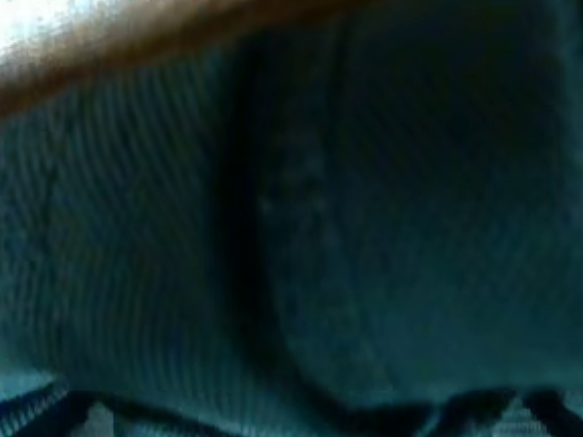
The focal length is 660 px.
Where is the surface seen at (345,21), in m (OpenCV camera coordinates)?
(0.005, -0.019, 0.061)

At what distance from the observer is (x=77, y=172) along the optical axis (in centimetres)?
7.3

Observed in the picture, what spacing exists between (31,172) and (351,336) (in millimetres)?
41

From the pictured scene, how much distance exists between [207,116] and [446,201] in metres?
0.026

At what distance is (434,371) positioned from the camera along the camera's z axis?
0.081m

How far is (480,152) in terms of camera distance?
0.207 feet

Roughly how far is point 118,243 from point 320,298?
0.079 ft

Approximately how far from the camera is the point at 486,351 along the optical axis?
0.078 metres

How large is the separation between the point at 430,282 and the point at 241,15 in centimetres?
3.5

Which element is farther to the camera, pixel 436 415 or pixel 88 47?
pixel 436 415

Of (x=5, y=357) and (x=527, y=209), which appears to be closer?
(x=527, y=209)

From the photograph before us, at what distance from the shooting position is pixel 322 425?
0.290ft

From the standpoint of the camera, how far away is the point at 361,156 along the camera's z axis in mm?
66

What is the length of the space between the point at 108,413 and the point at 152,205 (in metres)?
0.035

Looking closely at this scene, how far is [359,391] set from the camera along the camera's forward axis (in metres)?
0.084

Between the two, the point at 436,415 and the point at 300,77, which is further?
the point at 436,415

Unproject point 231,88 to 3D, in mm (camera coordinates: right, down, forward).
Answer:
(-6, -13, 65)

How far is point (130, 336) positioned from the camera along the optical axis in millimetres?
83

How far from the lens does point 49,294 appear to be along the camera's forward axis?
8.2 cm

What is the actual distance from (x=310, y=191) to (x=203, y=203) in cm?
1.2

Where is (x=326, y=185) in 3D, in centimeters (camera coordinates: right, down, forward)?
(0.4, -0.4, 6.7)
